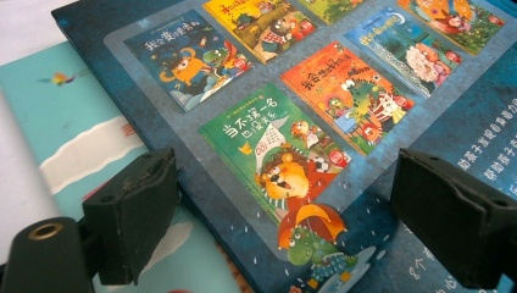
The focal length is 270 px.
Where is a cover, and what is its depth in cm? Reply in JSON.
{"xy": [406, 49], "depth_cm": 15.3}
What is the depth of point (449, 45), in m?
0.161
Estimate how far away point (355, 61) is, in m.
0.140
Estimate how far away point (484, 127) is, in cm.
12.7
